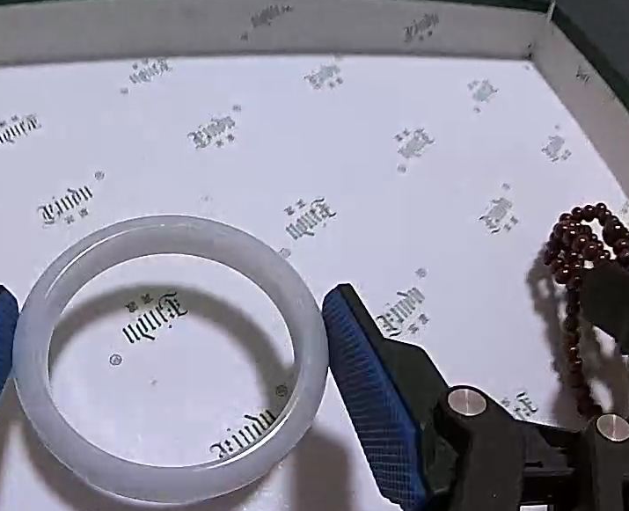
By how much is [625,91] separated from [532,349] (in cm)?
12.9

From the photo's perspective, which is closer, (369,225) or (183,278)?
(183,278)

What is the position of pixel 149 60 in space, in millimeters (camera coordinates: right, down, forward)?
(-66, -79, 202)

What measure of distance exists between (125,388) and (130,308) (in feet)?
0.078

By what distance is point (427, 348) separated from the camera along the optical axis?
15.6cm

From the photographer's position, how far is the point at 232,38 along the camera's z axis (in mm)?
209

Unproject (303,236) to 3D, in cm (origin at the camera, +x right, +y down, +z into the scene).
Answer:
(-0.3, -0.6, 17.0)

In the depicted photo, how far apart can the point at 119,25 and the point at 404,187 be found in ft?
0.415

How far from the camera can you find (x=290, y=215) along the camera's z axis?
0.173 m

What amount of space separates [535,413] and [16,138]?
0.194 meters

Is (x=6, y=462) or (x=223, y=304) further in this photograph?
(x=223, y=304)

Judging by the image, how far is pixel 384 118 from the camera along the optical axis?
0.210m

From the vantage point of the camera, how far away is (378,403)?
0.303 feet

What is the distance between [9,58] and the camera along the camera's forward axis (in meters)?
0.183

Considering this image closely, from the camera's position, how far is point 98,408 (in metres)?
0.125

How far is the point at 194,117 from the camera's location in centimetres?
18.9

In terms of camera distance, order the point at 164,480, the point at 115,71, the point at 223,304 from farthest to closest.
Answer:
the point at 115,71, the point at 223,304, the point at 164,480

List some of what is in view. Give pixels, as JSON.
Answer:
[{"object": "translucent white round bangle", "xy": [169, 367]}]
